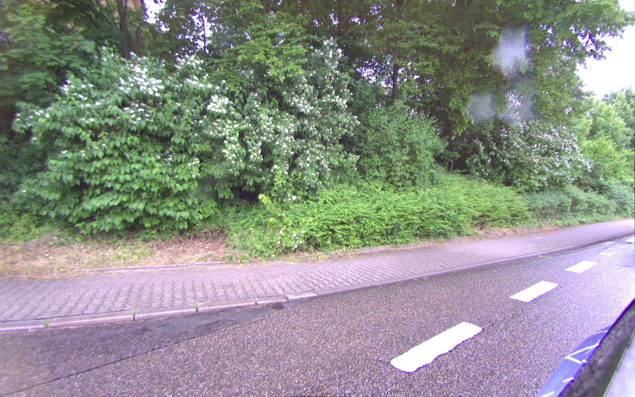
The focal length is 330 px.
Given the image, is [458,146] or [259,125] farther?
[458,146]

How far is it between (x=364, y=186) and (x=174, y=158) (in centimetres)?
491

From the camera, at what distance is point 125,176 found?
5693 millimetres

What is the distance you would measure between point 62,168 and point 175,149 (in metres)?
1.89

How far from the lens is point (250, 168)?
6.86 meters

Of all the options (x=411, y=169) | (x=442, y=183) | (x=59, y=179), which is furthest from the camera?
(x=442, y=183)

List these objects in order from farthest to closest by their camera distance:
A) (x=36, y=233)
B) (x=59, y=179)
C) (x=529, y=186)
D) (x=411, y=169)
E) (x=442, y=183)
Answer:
(x=529, y=186)
(x=442, y=183)
(x=411, y=169)
(x=36, y=233)
(x=59, y=179)

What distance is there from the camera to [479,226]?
1027cm

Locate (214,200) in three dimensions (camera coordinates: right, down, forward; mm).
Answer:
(-2188, 129, 7307)

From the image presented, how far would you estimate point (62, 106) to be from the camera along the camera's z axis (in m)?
5.30

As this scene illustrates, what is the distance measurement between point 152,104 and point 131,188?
1538 millimetres

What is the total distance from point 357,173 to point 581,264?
18.1 feet

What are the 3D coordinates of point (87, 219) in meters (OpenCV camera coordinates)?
(-4.44, 0.47, 6.45)

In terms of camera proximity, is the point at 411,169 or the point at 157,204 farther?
the point at 411,169

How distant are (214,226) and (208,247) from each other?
580mm

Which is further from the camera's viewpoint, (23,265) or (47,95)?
(47,95)

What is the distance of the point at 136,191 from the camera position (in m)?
6.08

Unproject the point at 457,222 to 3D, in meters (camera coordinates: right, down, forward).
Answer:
(4.03, 0.75, 9.17)

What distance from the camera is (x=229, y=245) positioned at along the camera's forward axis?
6.65 m

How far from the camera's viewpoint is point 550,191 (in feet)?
44.3

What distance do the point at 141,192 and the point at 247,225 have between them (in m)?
2.10

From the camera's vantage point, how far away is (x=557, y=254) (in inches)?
327

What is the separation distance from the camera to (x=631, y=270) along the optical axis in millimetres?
6630
